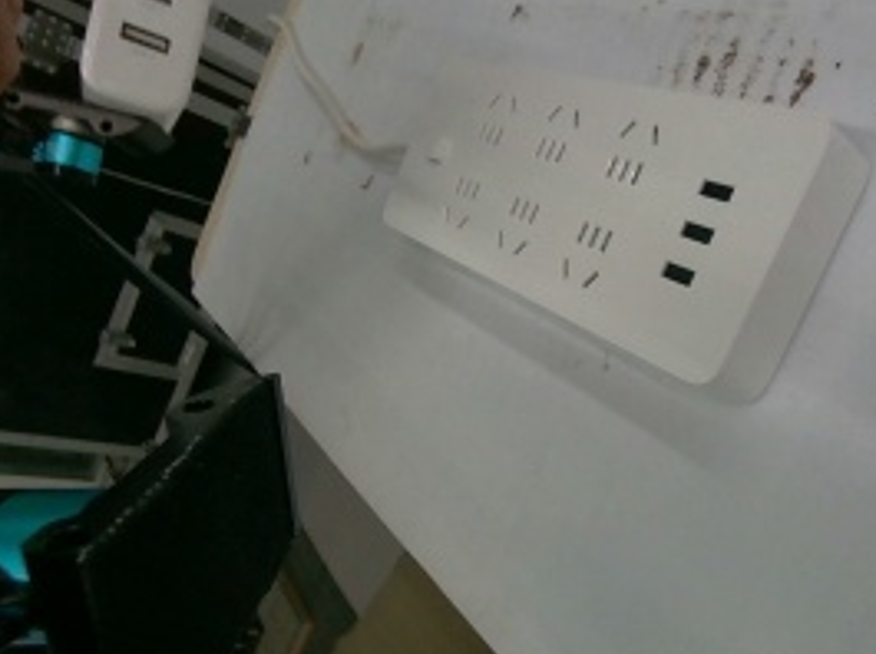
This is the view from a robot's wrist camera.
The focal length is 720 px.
[request] will need to grip the white power strip at (642,203), how wide is it
[A] 5.4 in [B] 8.9 in [C] 3.3 in [D] 14.5 in
[reply] C
[request] Who's farther from the camera here, the white power strip at (642,203) or the white charger block at (147,24)?
[A] the white charger block [B] the white power strip
[reply] B
[request] Estimate, in the real 3D scene, the distance from the white charger block at (147,24) to the white power strip at (642,203).
[A] 26.2 in [B] 10.0 in [C] 6.2 in [D] 16.2 in
[reply] C
